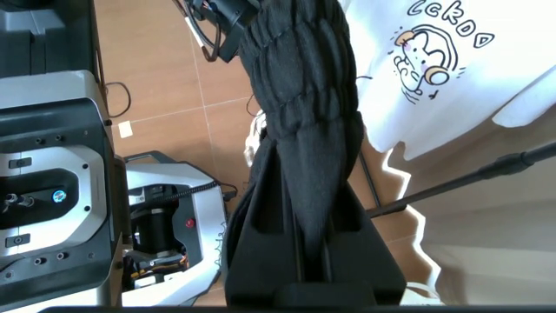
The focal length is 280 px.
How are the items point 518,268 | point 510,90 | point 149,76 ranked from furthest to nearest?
point 149,76
point 518,268
point 510,90

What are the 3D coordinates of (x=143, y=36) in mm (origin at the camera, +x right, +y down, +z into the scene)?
(-692, -614, 1466)

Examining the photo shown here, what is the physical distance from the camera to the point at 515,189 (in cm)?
75.3

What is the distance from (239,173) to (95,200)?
893mm

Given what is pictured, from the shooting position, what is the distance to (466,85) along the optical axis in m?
0.61

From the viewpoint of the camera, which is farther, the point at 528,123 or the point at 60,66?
the point at 528,123

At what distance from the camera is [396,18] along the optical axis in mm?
571

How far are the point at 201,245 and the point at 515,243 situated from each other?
908 mm

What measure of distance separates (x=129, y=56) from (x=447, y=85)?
1435 mm

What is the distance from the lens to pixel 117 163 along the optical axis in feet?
1.64

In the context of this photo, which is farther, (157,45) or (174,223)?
(157,45)

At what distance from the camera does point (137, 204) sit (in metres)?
1.00

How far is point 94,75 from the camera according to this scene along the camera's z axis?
440mm

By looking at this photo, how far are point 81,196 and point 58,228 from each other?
0.05 m

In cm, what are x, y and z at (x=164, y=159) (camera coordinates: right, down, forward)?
(-41.4, 2.1, 104.5)

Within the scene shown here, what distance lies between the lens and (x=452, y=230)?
101.1 cm

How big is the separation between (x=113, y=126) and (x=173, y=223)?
2.124 feet

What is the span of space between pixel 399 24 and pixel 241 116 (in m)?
0.89

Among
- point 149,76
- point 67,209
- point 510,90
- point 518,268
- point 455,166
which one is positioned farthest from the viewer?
point 149,76

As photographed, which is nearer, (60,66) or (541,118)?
(60,66)

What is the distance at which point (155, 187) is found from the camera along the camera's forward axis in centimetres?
101.4

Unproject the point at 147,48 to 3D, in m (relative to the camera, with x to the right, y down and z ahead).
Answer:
(-0.665, -0.547, 1.447)

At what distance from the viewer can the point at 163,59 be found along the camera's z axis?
4.695 feet
